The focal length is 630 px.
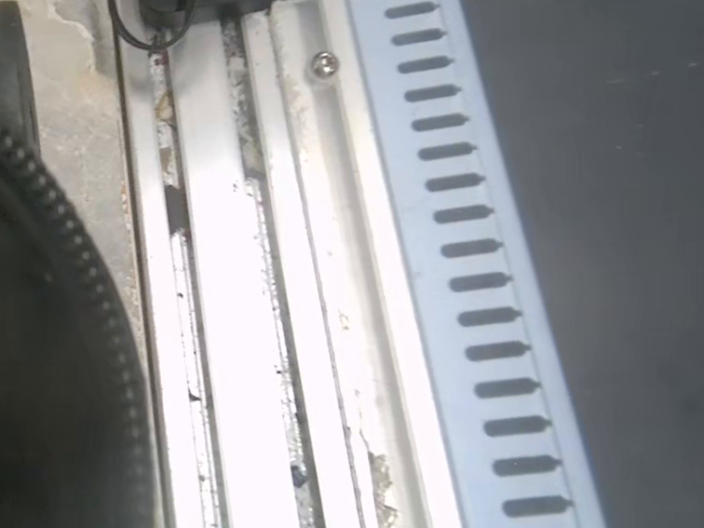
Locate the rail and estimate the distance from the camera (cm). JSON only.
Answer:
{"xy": [219, 324], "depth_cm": 21.4}

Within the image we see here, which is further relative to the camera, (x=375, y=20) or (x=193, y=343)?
(x=375, y=20)

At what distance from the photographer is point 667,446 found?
0.234 metres

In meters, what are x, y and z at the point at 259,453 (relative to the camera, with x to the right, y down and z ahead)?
(-0.030, 0.057, 0.207)

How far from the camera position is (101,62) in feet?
0.745

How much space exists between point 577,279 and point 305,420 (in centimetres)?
9.7

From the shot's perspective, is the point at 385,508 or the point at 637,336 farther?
the point at 637,336

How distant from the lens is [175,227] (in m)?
0.218

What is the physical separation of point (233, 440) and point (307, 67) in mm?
128

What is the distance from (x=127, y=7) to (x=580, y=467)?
21.1 centimetres

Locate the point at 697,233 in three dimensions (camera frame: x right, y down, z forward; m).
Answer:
(0.102, -0.011, 0.253)

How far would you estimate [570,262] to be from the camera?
24.2 cm

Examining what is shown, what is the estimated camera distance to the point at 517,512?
22.0 cm

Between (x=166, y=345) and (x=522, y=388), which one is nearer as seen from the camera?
(x=166, y=345)

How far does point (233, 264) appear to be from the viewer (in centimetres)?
21.9

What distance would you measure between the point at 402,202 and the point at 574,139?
0.200 feet

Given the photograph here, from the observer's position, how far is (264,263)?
0.221m

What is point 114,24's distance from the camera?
22.9 cm
